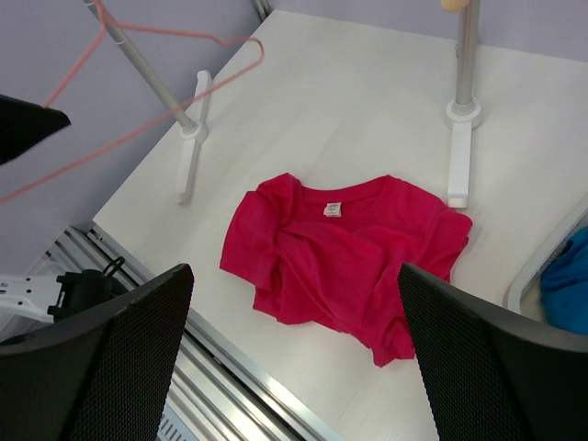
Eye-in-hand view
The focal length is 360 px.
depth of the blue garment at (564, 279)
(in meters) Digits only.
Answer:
0.404
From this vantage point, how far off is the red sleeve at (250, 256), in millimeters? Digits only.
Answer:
583
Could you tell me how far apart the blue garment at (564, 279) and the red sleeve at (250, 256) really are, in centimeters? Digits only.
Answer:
42.0
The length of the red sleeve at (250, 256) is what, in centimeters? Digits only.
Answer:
14.7
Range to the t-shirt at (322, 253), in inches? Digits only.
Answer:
21.1
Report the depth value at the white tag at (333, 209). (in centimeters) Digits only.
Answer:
60.1
